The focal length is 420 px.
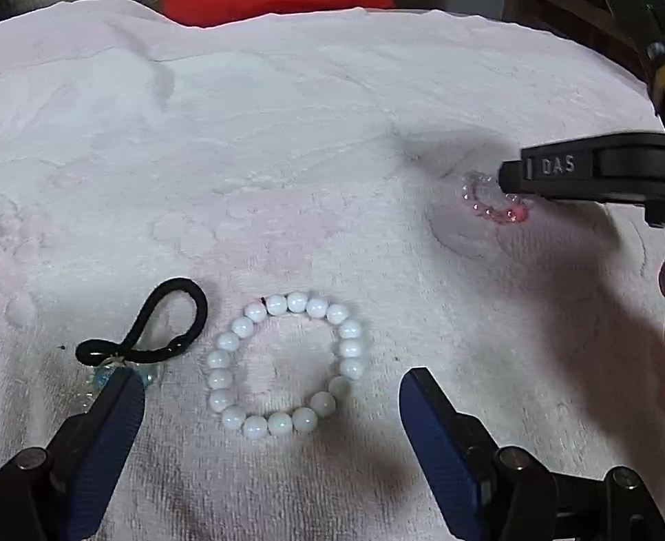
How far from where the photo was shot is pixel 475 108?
31.6 centimetres

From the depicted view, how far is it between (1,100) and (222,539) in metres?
0.496

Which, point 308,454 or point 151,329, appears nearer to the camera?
point 308,454

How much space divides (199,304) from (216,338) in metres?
0.018

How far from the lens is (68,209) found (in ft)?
0.767

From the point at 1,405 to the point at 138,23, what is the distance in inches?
18.27

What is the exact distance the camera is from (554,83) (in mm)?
379

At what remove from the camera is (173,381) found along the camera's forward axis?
0.170 metres

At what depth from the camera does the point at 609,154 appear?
0.118 m

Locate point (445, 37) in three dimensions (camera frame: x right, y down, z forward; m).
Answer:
(0.147, -0.280, 0.450)

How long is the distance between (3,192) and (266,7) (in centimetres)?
51.1

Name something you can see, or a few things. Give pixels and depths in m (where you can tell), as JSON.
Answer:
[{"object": "black hair tie", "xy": [149, 332]}, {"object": "white bead bracelet", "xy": [284, 364]}, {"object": "pale pink towel", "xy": [199, 176], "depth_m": 0.249}, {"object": "pink clear-bead bracelet", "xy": [493, 199]}]

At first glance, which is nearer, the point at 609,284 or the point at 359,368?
the point at 359,368

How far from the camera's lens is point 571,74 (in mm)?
403

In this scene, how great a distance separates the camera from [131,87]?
34.1cm

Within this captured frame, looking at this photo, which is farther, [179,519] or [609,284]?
[609,284]

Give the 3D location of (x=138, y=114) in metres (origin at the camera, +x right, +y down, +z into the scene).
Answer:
(-0.161, -0.133, 0.313)

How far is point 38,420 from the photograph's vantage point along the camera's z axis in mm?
150
